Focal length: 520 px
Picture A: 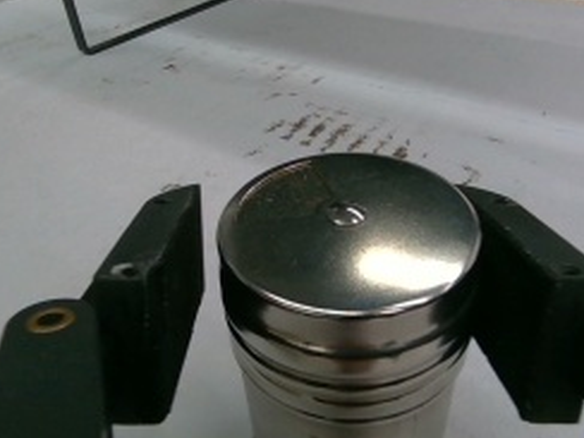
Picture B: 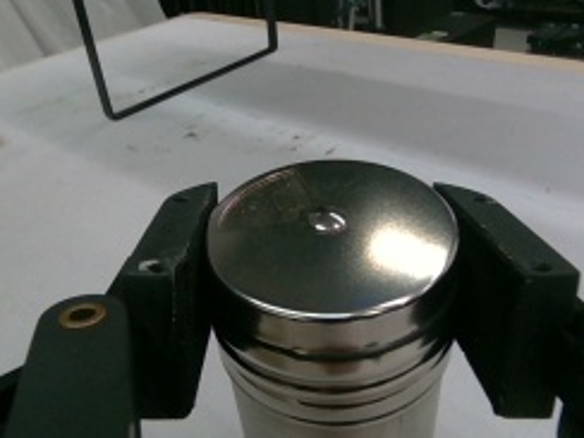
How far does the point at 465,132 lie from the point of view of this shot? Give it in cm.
33.6 cm

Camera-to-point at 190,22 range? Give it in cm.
64.8 cm

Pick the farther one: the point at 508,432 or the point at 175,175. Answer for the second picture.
The point at 175,175

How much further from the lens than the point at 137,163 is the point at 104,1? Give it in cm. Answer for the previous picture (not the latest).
24.1 cm

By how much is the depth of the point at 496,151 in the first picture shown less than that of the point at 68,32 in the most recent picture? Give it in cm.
152.5 cm

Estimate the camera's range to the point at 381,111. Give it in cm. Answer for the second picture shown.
37.4 cm

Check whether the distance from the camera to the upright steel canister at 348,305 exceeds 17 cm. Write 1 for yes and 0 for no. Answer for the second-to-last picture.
0

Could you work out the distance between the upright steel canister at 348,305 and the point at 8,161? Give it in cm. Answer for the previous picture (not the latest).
24.5 cm

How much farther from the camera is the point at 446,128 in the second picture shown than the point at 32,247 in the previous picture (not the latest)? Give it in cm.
14.2 cm

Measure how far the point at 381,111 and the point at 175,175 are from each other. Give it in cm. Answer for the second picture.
15.6 cm

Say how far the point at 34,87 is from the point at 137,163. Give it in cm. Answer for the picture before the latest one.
13.9 cm

